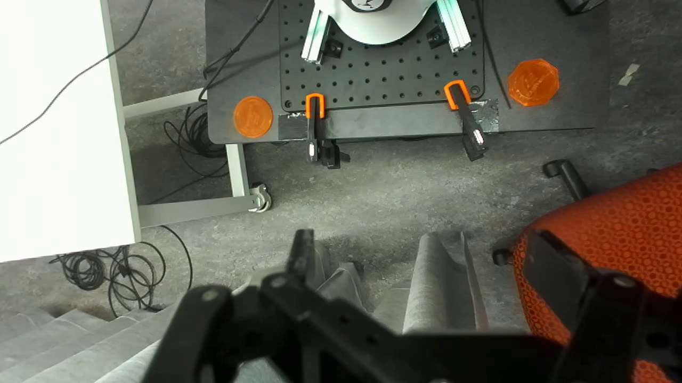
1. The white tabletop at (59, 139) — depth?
0.754 meters from the camera.
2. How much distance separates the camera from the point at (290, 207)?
Around 1.355 meters.
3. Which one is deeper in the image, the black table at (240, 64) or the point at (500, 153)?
The point at (500, 153) is the farther one.
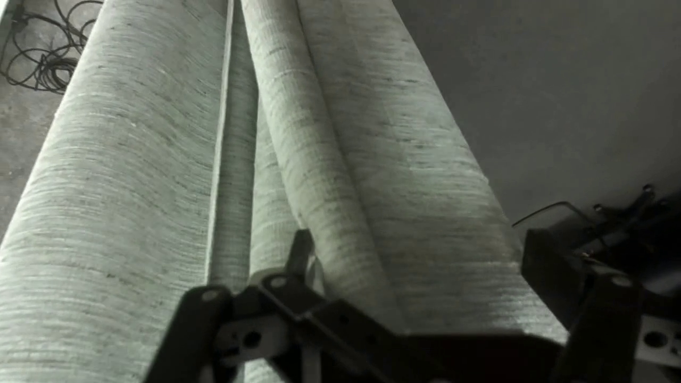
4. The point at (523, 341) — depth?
0.093 meters from the camera.
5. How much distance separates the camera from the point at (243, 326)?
Around 0.110 meters.
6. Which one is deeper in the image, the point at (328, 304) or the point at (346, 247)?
The point at (346, 247) is the farther one.
